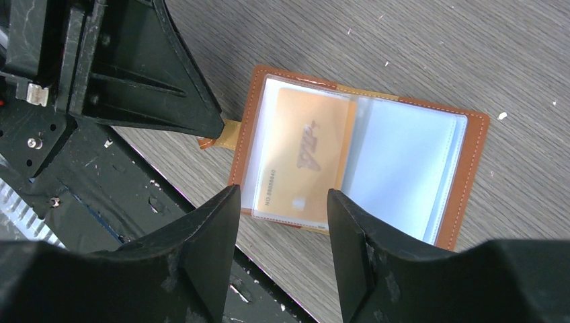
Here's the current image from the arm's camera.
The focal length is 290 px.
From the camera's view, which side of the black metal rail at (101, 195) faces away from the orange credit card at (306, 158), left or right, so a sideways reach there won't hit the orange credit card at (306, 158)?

Left

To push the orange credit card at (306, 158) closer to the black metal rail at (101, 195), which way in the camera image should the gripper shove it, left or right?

Left

